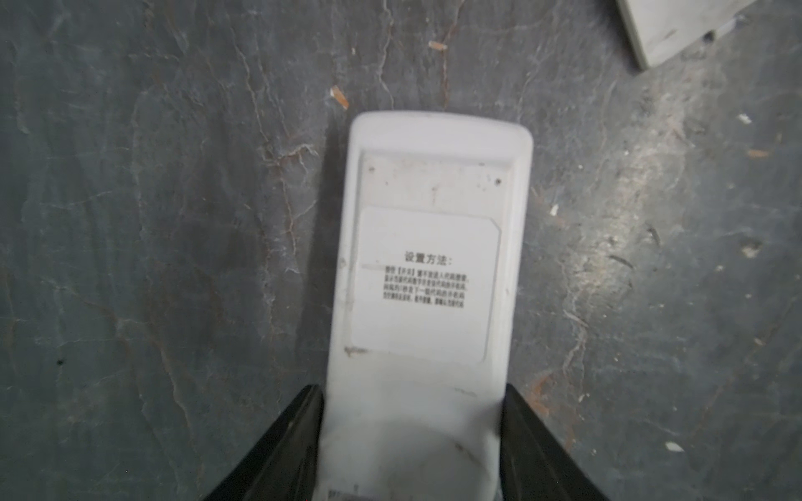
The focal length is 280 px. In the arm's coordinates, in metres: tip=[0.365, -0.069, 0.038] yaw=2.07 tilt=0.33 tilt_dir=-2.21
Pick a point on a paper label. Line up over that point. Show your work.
Paper label: at (425, 282)
Where the gripper would land: (403, 404)
Error right in the picture ≈ 0.006 m
Error up in the picture ≈ 0.041 m
Picture right, in the arm's axes = (cos(yaw), sin(yaw)) = (cos(2.07), sin(2.07)) = (-0.479, 0.878)
Picture up, in the arm's axes = (-sin(yaw), cos(yaw)) = (-0.878, -0.479)
Move = error right × picture right + error up × picture up = 0.006 × (-0.479, 0.878) + 0.041 × (-0.878, -0.479) = (-0.039, -0.014) m
New position = tip + move = (0.365, -0.069) + (-0.039, -0.014) = (0.326, -0.083) m
Length of the move = √((-0.039)² + (-0.014)²) = 0.041 m
Lined up before the move (within 0.02 m)? 0.041 ≥ 0.02, so no
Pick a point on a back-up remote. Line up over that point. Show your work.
Back-up remote: at (433, 143)
Where the gripper would land: (403, 404)
Error right in the picture ≈ 0.009 m
Error up in the picture ≈ 0.078 m
Picture right, in the arm's axes = (cos(yaw), sin(yaw)) = (cos(2.07), sin(2.07)) = (-0.479, 0.878)
Picture up, in the arm's axes = (-sin(yaw), cos(yaw)) = (-0.878, -0.479)
Move = error right × picture right + error up × picture up = 0.009 × (-0.479, 0.878) + 0.078 × (-0.878, -0.479) = (-0.073, -0.029) m
New position = tip + move = (0.365, -0.069) + (-0.073, -0.029) = (0.292, -0.098) m
Length of the move = √((-0.073)² + (-0.029)²) = 0.079 m
Lined up before the move (within 0.02 m)? 0.079 ≥ 0.02, so no
